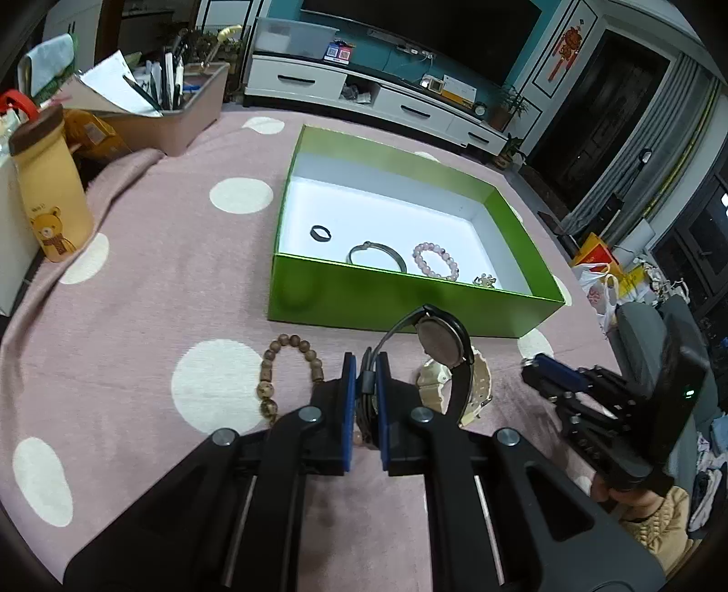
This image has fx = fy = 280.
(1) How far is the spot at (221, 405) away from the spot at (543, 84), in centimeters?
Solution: about 304.4 centimeters
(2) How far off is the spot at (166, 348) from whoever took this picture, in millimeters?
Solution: about 158 millimeters
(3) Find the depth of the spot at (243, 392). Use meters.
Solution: about 0.164 meters
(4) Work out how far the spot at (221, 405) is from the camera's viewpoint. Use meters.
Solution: about 0.153 meters
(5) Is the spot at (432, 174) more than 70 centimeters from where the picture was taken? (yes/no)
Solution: no
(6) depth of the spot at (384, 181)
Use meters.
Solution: about 0.338 meters
